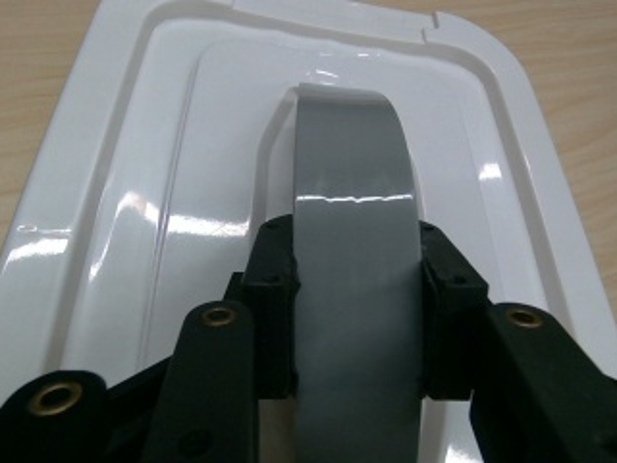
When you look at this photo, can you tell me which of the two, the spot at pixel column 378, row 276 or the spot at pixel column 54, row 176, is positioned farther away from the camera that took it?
the spot at pixel column 54, row 176
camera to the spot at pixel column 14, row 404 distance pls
About 5.5 centimetres from the camera.
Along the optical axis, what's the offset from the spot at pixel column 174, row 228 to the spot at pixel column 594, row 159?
Roughly 6.1 centimetres farther from the camera.
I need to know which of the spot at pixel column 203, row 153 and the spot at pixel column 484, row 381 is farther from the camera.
The spot at pixel column 203, row 153 is the more distant one.
